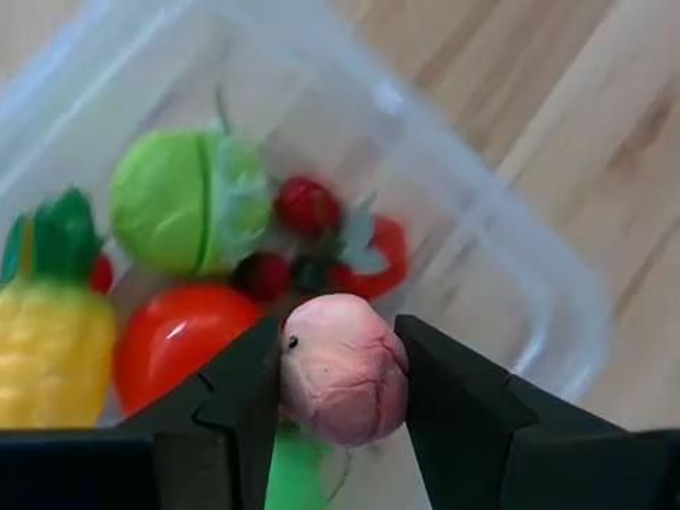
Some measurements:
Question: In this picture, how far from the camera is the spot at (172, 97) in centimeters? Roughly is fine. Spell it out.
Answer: Seventeen centimetres.

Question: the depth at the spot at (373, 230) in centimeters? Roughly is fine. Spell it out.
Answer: Sixteen centimetres.

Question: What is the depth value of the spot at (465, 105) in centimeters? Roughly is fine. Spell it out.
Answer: Twenty-one centimetres.

